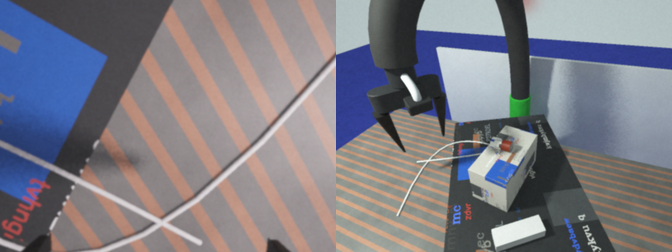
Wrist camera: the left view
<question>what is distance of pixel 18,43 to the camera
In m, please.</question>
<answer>approx. 0.232 m</answer>
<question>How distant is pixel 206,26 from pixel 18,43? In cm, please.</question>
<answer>approx. 12.1 cm</answer>
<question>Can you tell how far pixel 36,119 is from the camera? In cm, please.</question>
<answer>approx. 24.2 cm</answer>
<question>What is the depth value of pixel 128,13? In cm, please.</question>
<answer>approx. 22.9 cm</answer>
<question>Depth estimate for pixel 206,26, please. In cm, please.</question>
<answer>approx. 23.2 cm</answer>
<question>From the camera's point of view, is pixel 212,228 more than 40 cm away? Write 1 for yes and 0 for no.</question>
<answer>0</answer>
